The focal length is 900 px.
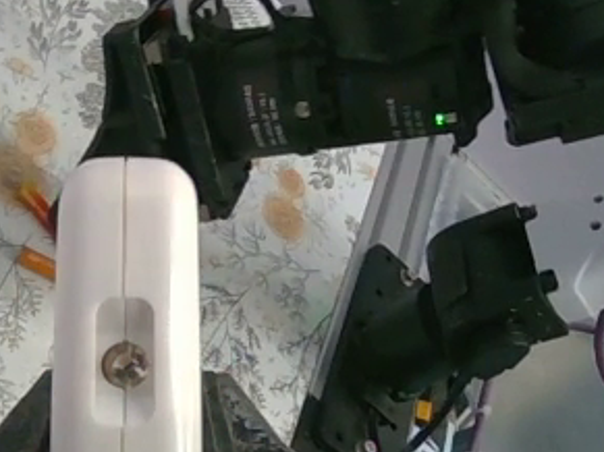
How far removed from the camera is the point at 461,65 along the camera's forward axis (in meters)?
0.369

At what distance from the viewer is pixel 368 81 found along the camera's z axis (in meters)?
0.375

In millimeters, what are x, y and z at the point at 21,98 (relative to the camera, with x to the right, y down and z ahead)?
(-177, -80, 546)

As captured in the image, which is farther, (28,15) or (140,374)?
(28,15)

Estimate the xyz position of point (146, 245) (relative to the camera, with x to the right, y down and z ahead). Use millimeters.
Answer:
(-18, 2, 101)

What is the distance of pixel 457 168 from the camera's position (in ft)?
2.908

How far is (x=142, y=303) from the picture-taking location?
0.324ft

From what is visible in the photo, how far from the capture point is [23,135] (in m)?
0.532

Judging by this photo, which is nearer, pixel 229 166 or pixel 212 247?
pixel 229 166

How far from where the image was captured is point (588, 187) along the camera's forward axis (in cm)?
90.7

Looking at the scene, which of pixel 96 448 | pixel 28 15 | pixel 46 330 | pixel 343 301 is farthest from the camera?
pixel 343 301

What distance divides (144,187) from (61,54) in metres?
0.520

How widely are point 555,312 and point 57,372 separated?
0.479 m

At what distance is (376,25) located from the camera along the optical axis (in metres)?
0.340

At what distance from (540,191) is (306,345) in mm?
394

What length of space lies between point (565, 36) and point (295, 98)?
0.105m

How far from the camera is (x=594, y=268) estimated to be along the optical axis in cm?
53.4

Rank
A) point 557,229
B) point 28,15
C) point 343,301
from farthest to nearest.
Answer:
point 343,301
point 28,15
point 557,229

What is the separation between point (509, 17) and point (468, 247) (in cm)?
23.7

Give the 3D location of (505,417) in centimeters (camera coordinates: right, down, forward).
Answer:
(15.7, 15.3, 73.3)

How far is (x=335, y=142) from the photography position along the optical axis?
1.308 feet

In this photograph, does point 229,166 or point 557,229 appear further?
point 557,229

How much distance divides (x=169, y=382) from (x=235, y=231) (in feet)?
1.727
